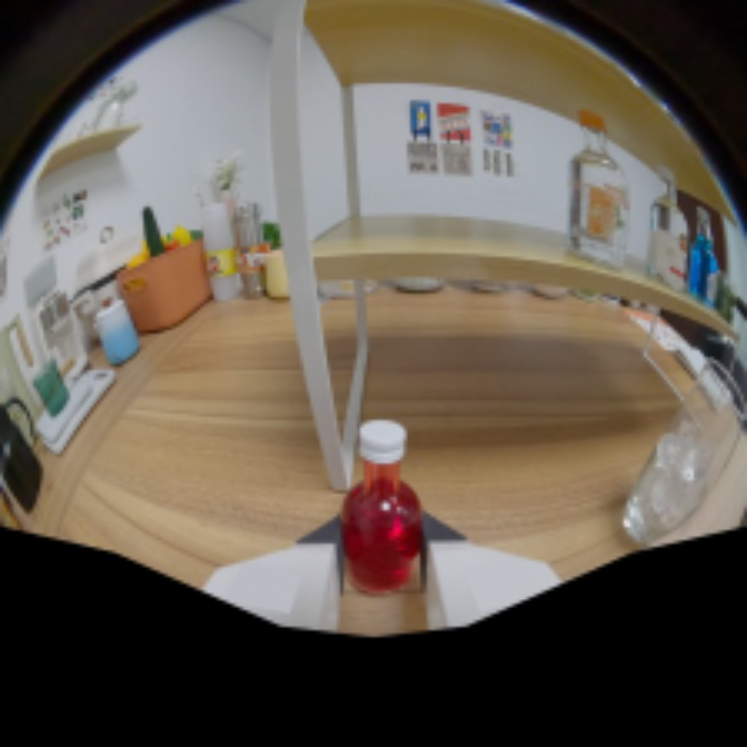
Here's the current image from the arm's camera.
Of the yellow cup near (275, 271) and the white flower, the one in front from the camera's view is the yellow cup.
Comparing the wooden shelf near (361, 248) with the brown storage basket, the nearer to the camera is the wooden shelf.
